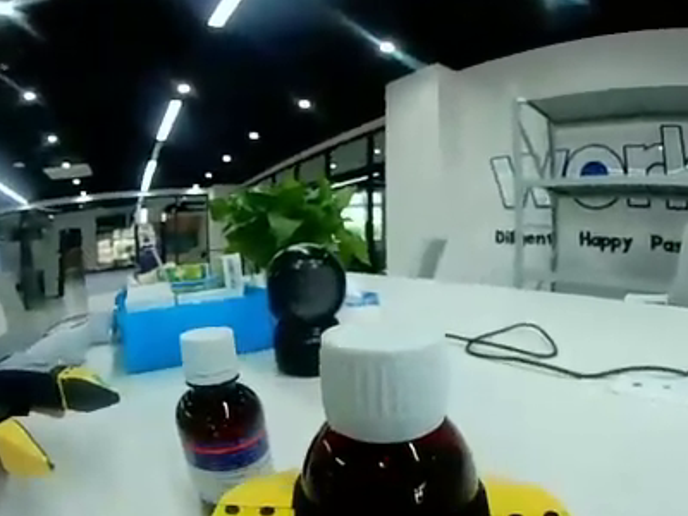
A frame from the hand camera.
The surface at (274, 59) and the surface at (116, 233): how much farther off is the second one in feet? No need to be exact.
8 feet.
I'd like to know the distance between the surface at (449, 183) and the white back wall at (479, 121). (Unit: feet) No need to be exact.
Close to 2 feet.
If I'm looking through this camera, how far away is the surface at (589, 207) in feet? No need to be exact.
It's 7 feet away.
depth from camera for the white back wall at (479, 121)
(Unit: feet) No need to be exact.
9 feet from the camera.
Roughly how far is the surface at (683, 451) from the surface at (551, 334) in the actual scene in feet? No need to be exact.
It's about 1 foot.
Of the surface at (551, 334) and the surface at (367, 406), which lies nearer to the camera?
It looks like the surface at (367, 406) is nearer.
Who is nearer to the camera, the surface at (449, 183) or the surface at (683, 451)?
The surface at (683, 451) is nearer.
